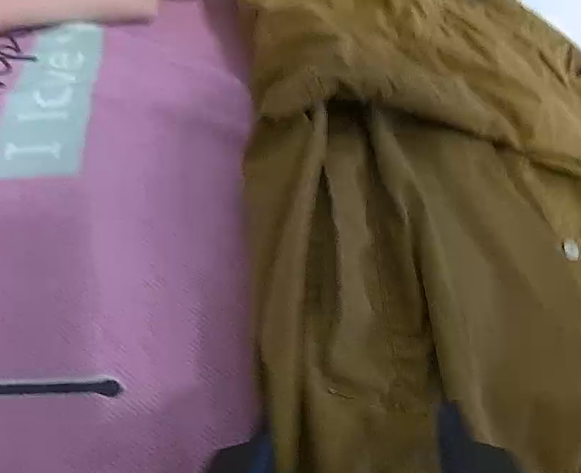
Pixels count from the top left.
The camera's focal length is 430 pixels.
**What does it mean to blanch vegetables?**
Boil briefly, then chill in ice water

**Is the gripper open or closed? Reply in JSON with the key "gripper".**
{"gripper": "open"}

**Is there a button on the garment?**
Yes, a small pale button is visible on the garment.

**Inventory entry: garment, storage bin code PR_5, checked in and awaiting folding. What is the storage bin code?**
The storage bin code is PR_5.

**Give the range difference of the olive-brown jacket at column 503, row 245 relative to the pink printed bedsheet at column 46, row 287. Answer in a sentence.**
Relative to the camera, the olive-brown jacket at column 503, row 245 is deeper than the pink printed bedsheet at column 46, row 287 by 3.8 centimetres.

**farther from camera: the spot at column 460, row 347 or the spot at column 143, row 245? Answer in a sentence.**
Comparing the spot at column 143, row 245 and the spot at column 460, row 347, the more distant object is the spot at column 143, row 245.

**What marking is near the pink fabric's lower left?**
There is a dark horizontal line with a rounded end.

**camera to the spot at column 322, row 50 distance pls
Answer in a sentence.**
The estimated depth of the spot at column 322, row 50 from the camera is 20.8 centimetres.

